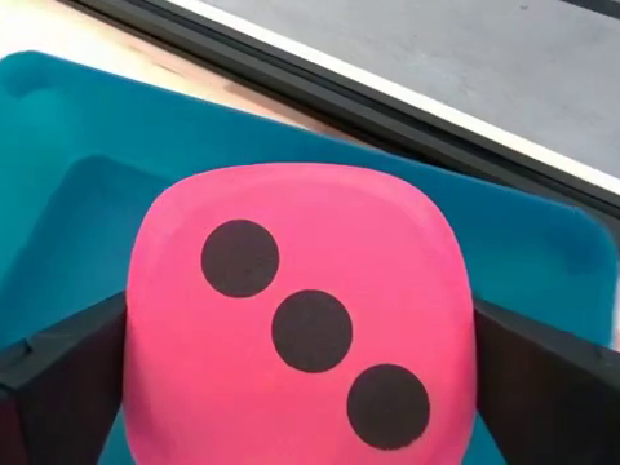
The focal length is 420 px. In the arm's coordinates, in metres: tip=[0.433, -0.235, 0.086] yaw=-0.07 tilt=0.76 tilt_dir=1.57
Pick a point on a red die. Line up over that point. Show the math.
Red die: at (301, 328)
Going straight down, the gripper lands at: (295, 305)
Gap right in the image ≈ 0.001 m
Gap up in the image ≈ -0.010 m
Image right, in the arm's axes = (cos(yaw), sin(yaw)) = (cos(-0.07), sin(-0.07)) = (0.998, -0.070)
Image up, in the arm's axes = (-sin(yaw), cos(yaw)) = (0.070, 0.998)
Move = gap right × image right + gap up × image up = 0.001 × (0.998, -0.070) + (-0.010) × (0.070, 0.998) = (0.000, -0.010) m
Target = tip + move = (0.433, -0.235) + (0.000, -0.010) = (0.433, -0.245) m
Distance to move = √(0.000² + (-0.010)²) = 0.010 m
Lined up before moving (within 0.02 m)? 0.010 < 0.02, so yes
